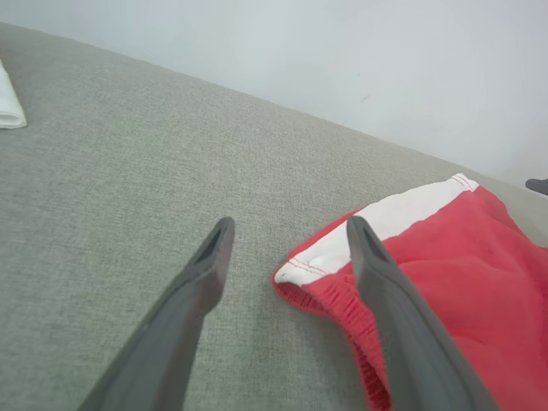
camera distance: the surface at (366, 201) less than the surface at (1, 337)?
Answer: no
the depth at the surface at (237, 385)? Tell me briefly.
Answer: About 5.0 in.
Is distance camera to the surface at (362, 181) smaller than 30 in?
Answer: yes
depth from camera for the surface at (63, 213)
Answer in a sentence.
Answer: The surface at (63, 213) sits about 6.1 in away.
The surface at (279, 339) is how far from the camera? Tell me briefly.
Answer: Depth: 5.7 in.
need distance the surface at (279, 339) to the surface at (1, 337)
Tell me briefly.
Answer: Straight line: 4.8 in.
